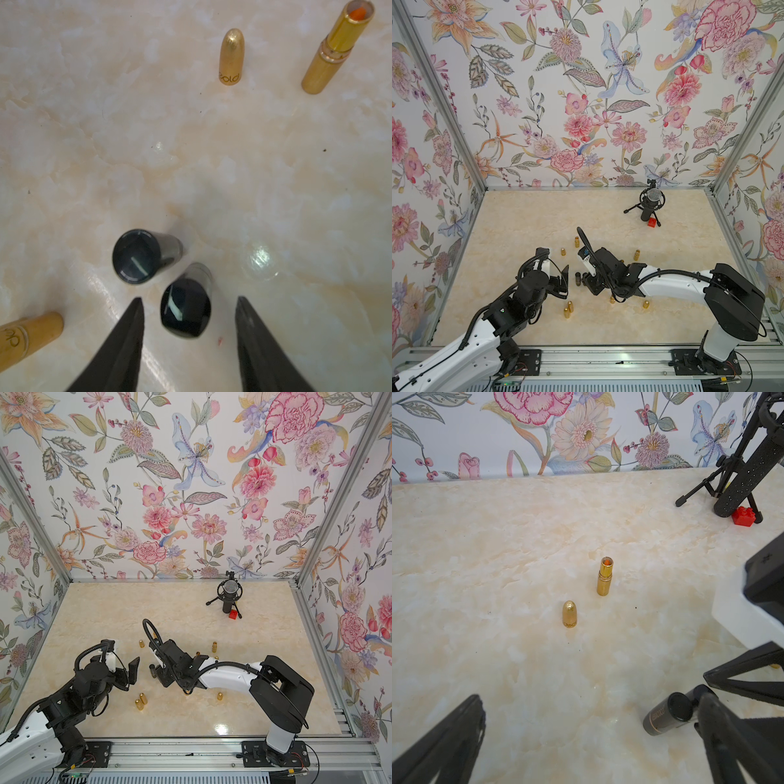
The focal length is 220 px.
What depth does the camera see point (696, 766) at?
Answer:
8 inches.
Out of the lettered black tube seen at (668, 715) and the bullet-shaped cap seen at (569, 615), which one is the farther away?
Answer:
The bullet-shaped cap.
What depth does the camera see point (506, 627) at?
Answer:
11 inches.
Could you work out the distance between the bullet-shaped cap seen at (569, 615) and the lettered black tube seen at (668, 715)?
Answer:
6 inches.
Depth reading at point (691, 510)?
Answer:
18 inches.
What's farther from the viewpoint: point (467, 716) or point (483, 631)?
Answer:
Point (483, 631).
How far off is point (554, 750) from whoever took this picture?
Answer:
8 inches.
Report the point-to-point distance between point (483, 631) and point (554, 750).
Answer:
6 inches.
